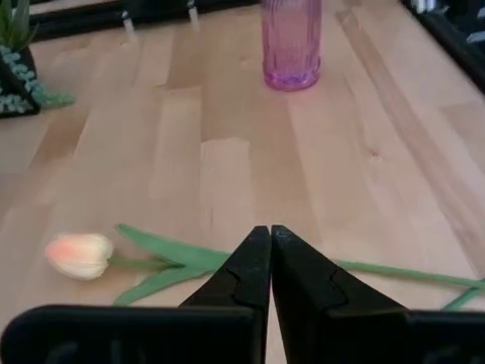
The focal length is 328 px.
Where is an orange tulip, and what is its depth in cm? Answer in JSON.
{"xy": [80, 256], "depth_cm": 23.8}
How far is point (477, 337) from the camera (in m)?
0.034
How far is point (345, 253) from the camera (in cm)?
23.8
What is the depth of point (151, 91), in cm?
41.1
